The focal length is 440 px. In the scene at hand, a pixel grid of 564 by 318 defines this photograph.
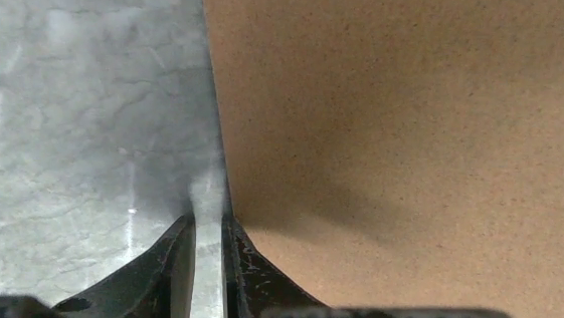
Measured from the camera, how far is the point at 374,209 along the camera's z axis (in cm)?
14.5

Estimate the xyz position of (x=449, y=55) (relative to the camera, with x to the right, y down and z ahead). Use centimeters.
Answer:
(4.1, -2.5, 11.3)

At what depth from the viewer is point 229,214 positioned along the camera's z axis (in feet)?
0.480

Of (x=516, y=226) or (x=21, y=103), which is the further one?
(x=516, y=226)

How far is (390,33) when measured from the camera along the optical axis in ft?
0.358

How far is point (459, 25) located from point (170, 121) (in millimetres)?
77

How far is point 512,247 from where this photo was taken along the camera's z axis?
15.5 centimetres

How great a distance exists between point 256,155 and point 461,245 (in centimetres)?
7.8

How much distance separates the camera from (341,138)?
0.127 m

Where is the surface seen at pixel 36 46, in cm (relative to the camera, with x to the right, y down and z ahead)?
(-6.0, -2.8, 10.0)

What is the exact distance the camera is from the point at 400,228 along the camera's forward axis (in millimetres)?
150

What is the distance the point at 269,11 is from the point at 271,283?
62 millimetres

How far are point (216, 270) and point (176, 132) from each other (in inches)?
2.62

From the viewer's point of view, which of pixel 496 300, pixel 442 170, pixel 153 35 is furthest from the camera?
pixel 496 300

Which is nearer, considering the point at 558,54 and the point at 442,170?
the point at 558,54

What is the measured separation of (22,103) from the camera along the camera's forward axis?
0.356 feet

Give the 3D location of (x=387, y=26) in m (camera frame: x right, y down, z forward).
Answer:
(0.025, -0.032, 0.108)

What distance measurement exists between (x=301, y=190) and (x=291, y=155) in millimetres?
14

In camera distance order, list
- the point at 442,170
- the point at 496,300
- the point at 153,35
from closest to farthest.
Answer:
the point at 153,35
the point at 442,170
the point at 496,300

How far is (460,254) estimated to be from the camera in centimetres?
15.7

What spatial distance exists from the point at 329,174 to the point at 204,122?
41 mm

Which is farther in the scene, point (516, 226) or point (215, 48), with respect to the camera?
point (516, 226)

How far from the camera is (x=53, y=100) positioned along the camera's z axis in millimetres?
110
